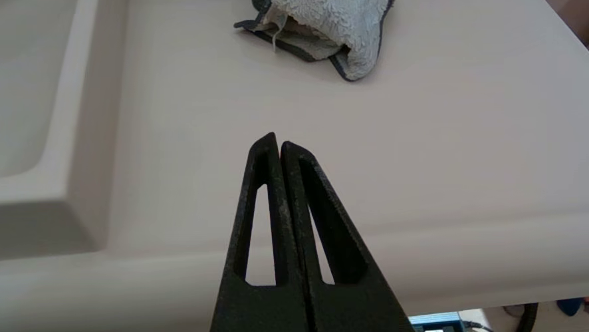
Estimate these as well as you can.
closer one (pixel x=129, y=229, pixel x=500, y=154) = pixel x=129, y=229
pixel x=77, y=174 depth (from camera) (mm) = 202
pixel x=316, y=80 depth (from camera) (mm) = 316
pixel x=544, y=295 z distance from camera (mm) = 283
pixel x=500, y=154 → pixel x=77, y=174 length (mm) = 263
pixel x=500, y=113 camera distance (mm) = 317
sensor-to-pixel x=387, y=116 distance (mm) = 305
